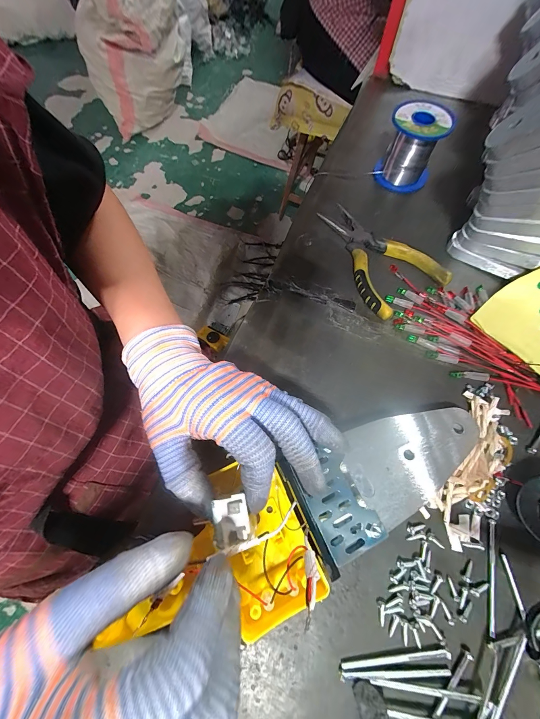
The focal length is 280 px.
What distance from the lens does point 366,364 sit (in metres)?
0.268

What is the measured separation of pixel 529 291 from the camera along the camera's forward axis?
0.921ft

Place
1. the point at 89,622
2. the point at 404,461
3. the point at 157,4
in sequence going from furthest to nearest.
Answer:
the point at 157,4, the point at 404,461, the point at 89,622

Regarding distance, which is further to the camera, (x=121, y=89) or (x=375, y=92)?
(x=121, y=89)

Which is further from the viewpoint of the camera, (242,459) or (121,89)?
(121,89)

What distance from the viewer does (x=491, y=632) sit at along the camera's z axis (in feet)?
0.632

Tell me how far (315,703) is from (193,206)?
166.9 cm

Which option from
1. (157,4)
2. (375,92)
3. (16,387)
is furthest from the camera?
(157,4)

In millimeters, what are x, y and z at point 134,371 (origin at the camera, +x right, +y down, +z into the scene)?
(-101, 9, 209)

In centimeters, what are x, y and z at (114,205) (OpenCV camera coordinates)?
(-14.5, -14.4, 26.3)

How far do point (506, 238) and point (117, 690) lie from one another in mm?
402

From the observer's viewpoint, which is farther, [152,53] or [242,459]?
[152,53]

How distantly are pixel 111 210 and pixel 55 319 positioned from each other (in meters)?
0.136

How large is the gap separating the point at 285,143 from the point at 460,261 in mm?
1678

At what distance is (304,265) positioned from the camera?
307 millimetres

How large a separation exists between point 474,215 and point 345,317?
0.523 feet

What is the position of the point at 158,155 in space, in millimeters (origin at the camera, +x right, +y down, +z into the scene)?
(-645, -1178, 1627)

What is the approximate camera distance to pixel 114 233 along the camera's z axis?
0.251 m

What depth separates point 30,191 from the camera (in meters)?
0.171

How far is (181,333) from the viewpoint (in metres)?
0.222

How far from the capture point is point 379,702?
174mm

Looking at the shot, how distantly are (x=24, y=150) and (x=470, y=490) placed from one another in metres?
0.371

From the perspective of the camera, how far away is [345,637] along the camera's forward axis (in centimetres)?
19.2
